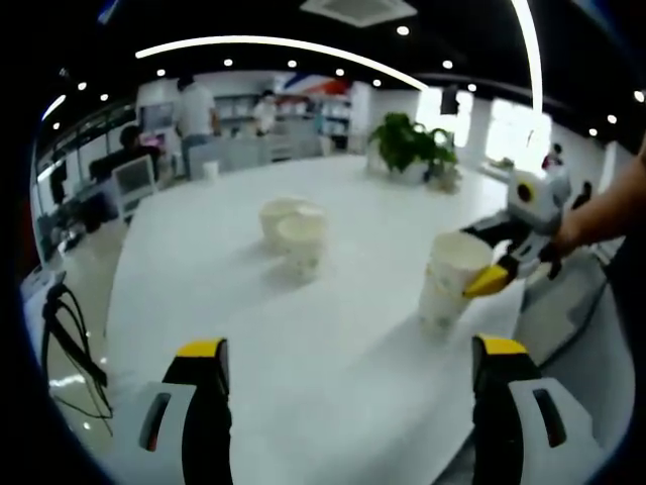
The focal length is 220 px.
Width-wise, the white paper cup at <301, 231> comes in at 6.1 centimeters.
